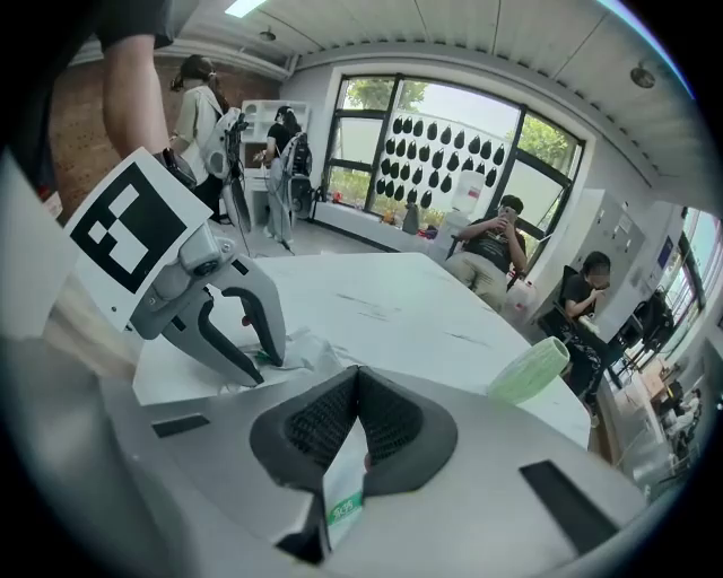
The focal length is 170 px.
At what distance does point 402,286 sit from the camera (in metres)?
0.386

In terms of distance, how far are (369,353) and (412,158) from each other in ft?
8.622

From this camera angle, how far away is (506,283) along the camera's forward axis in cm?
103.9

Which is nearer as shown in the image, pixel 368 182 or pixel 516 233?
pixel 516 233

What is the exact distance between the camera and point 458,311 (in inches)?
13.96

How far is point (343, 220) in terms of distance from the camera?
257.9cm

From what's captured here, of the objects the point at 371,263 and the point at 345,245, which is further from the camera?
the point at 345,245

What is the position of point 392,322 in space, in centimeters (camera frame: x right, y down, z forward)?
(5.4, 6.6, 28.9)

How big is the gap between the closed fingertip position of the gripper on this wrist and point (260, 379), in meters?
0.109

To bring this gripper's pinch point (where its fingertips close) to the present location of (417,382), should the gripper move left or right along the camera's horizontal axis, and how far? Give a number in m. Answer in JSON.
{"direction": "right", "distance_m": 0.083}

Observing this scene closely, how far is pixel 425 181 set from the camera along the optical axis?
205.5 centimetres

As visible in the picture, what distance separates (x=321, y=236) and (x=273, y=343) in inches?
99.17

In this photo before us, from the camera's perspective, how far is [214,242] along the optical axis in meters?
0.096

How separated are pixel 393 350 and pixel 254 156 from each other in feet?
9.601

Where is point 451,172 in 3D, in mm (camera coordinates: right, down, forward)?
(1182, -1483, 1845)

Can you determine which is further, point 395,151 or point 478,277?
point 395,151

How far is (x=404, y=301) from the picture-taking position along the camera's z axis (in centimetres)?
34.2

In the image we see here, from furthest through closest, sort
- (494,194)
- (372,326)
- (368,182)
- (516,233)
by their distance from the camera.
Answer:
1. (368,182)
2. (494,194)
3. (516,233)
4. (372,326)

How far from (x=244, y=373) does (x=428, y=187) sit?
8.611 ft

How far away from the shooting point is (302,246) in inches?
83.74

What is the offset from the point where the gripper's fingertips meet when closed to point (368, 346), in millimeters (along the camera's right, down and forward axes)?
(18, 37, 133)

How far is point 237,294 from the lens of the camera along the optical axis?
0.127 m

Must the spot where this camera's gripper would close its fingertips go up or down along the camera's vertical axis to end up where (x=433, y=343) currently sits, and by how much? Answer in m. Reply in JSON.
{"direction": "down", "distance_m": 0.048}

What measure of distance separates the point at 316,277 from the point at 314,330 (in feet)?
0.434

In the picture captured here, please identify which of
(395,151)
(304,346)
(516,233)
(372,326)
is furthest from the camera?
(395,151)

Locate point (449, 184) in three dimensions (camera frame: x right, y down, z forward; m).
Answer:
(1.170, -1.339, 1.934)

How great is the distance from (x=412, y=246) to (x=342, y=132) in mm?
2215
